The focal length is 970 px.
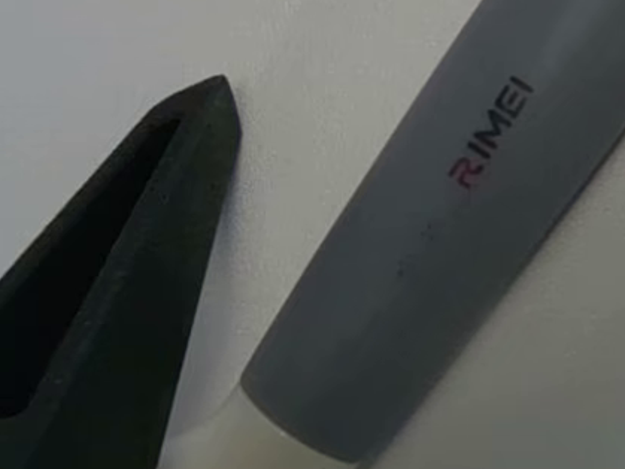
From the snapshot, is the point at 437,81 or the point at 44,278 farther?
the point at 437,81

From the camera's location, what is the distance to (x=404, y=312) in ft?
0.384

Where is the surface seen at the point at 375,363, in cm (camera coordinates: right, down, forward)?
(0.8, 1.5, 11.9)

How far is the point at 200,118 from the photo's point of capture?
116 mm

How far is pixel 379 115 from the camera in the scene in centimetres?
13.6

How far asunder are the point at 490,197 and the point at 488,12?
2.3 cm

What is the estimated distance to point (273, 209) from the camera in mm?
138

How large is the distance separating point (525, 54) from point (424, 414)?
51mm

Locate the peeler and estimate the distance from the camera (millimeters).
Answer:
(495,162), 112 millimeters

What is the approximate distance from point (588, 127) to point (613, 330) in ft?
0.103

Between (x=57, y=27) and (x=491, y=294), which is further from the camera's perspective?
(x=57, y=27)

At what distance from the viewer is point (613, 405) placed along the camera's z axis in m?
0.127

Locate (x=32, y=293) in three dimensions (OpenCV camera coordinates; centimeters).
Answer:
(-2.4, 0.5, 9.4)

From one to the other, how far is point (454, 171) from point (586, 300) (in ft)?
0.103

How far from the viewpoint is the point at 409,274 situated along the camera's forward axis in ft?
0.380

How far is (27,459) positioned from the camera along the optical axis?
76 mm

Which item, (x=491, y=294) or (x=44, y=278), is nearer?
(x=44, y=278)

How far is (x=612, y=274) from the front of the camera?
0.129 metres
